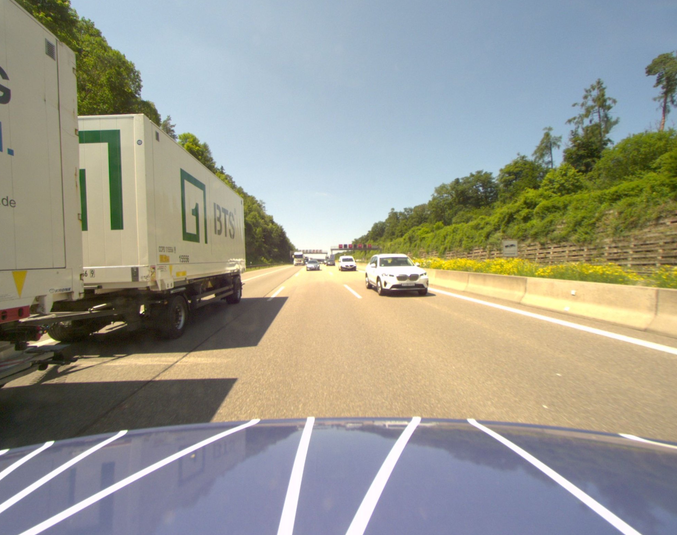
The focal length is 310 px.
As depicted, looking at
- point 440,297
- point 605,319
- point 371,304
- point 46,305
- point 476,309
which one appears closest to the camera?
point 46,305

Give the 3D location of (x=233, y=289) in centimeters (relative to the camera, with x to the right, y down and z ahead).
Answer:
(-374, 77, 1070)

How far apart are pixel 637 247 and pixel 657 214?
310 cm

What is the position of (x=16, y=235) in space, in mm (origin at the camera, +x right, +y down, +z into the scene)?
(-2993, -296, 2629)

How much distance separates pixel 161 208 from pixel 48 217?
2.52 meters

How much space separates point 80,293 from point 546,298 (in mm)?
10240

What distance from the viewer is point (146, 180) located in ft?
16.2

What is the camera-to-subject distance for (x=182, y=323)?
641 cm

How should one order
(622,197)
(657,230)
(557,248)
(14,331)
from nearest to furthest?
(14,331) < (657,230) < (622,197) < (557,248)

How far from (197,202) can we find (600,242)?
40.8m

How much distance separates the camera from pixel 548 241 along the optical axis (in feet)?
138

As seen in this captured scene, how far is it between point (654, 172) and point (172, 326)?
161 feet

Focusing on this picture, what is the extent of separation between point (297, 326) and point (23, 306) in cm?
549

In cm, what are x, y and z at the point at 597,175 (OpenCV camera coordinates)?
(3230, -1169, 4251)

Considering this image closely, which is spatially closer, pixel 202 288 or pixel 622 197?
pixel 202 288

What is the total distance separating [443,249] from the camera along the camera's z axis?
73.6 m

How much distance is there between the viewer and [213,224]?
8386 mm

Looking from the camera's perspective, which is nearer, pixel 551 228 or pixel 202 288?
pixel 202 288

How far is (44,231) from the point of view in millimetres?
2919

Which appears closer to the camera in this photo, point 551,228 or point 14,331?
point 14,331

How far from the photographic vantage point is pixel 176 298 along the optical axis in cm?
608

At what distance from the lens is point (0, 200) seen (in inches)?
97.8

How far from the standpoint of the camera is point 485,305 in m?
10.5
